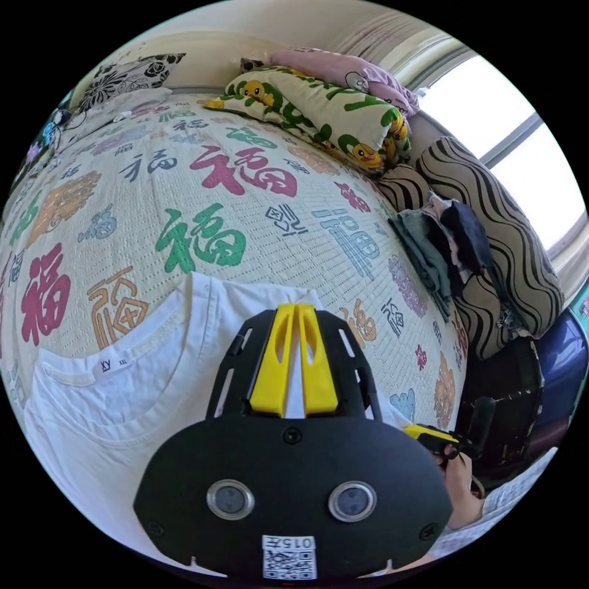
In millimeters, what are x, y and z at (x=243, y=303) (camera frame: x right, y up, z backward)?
(-67, -4, -210)

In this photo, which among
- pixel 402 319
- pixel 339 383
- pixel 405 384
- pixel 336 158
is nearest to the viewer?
pixel 339 383

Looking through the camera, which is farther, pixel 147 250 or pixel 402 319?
pixel 402 319

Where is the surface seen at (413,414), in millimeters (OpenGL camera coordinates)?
(248, -243, -269)

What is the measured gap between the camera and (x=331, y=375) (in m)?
0.07

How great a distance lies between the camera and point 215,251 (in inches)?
8.64

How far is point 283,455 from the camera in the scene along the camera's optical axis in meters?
0.04

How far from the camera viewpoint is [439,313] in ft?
1.78

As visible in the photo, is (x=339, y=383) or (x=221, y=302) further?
(x=221, y=302)

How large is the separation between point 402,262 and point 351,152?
0.63 meters

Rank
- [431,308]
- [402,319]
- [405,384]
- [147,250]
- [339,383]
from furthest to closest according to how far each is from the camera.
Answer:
[431,308]
[402,319]
[405,384]
[147,250]
[339,383]

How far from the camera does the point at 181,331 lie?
166 mm

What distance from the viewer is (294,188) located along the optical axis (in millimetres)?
379

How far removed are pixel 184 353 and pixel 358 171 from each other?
44.92 inches

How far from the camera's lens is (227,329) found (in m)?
0.19

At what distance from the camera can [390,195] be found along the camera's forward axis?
786mm

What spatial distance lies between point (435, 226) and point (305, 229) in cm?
58.4

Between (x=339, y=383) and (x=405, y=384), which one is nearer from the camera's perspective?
(x=339, y=383)

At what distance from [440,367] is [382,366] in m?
0.33

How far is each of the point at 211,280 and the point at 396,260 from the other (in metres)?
0.52

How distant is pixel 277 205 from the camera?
12.56 inches

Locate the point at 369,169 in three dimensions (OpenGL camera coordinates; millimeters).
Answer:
(421, 762, -775)

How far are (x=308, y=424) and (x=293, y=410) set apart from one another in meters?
0.17
